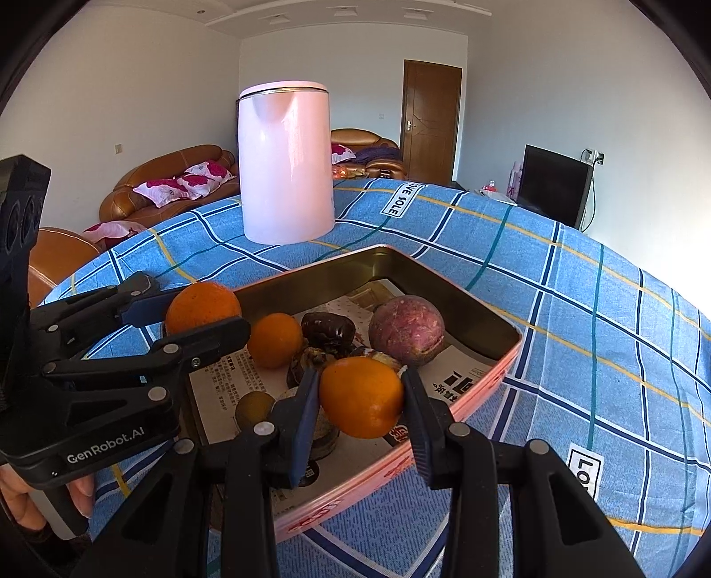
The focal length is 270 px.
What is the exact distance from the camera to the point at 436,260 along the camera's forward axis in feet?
1.030

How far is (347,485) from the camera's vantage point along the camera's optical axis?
0.287ft

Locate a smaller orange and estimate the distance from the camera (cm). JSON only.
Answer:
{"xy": [361, 397], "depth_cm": 9.9}

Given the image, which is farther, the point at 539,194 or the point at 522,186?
the point at 522,186

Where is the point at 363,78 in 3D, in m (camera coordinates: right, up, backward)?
(0.073, 3.295, -2.931)

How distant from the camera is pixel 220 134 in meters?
2.993

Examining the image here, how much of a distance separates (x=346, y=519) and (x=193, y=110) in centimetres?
401.2

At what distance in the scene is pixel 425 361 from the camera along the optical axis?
166mm

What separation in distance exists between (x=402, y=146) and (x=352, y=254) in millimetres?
4206

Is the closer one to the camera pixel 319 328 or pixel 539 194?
pixel 319 328

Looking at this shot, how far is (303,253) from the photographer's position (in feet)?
1.047

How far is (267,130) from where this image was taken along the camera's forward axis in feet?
0.847

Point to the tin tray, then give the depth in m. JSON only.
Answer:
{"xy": [445, 285], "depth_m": 0.199}

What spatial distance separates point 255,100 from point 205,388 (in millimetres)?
304

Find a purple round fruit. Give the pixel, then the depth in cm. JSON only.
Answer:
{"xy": [407, 330], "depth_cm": 16.0}

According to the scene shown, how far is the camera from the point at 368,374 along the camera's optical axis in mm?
104

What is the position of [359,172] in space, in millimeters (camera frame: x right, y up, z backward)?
(11, 1477, -2758)

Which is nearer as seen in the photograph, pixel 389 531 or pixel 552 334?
pixel 389 531

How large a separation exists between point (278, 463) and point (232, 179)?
296.4 centimetres

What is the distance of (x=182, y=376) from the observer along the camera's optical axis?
0.090m
